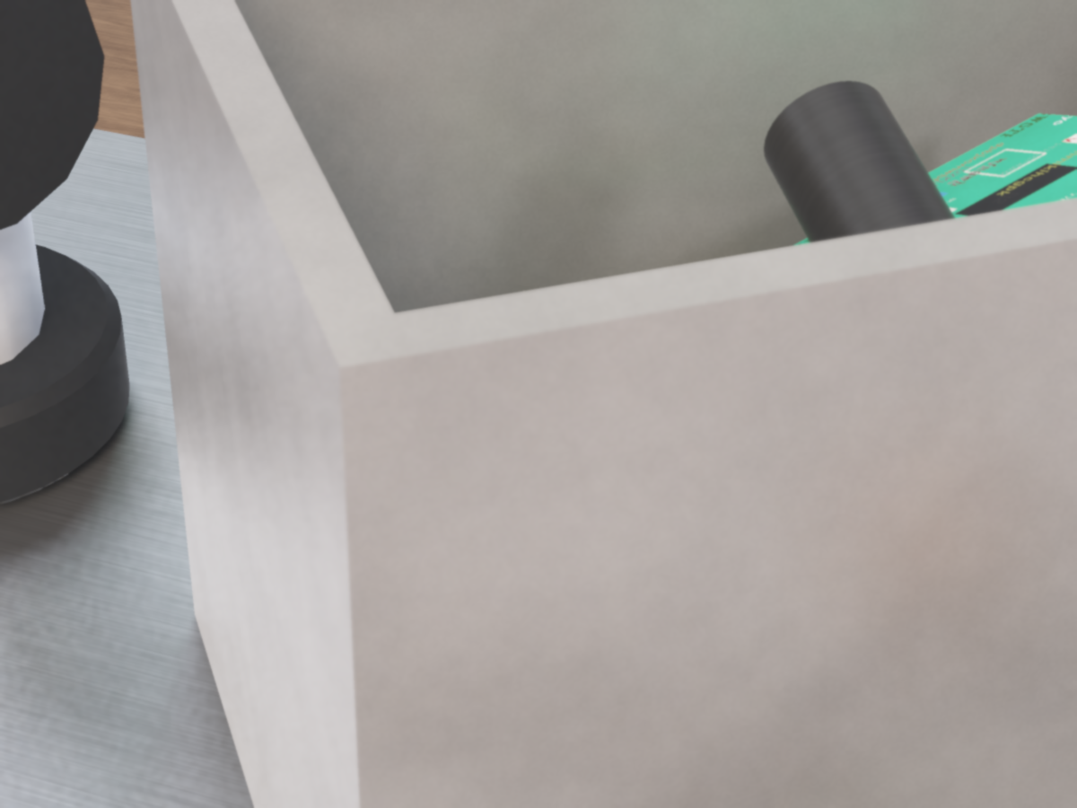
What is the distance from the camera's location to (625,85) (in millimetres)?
528

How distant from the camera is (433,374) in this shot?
12.64 inches

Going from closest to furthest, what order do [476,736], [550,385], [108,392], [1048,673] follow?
[550,385] < [476,736] < [1048,673] < [108,392]

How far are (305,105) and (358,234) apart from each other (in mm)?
40

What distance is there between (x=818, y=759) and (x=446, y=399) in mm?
128

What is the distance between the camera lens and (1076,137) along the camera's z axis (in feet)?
1.66

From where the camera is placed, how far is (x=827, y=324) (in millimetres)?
342

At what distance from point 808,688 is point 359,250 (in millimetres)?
124

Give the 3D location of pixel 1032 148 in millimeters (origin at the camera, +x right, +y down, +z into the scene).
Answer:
(122, -63, 511)

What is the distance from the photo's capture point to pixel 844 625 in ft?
1.27

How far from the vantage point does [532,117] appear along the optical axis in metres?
0.52

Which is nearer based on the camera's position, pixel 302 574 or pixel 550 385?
pixel 550 385

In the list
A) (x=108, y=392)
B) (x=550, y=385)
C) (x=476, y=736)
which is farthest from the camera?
(x=108, y=392)

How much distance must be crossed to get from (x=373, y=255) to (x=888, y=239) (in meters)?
0.21

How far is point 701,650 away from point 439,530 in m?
0.06

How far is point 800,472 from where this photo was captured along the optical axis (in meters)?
0.36

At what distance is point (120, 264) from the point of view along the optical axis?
2.453 ft

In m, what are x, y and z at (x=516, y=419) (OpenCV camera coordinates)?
(-0.004, 0.003, 0.332)

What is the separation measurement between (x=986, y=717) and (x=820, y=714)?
0.04 m

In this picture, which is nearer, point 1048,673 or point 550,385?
point 550,385

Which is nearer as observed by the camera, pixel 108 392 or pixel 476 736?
pixel 476 736

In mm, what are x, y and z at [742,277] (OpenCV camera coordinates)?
(33, -21, 337)

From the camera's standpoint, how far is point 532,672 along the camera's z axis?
36.6 centimetres
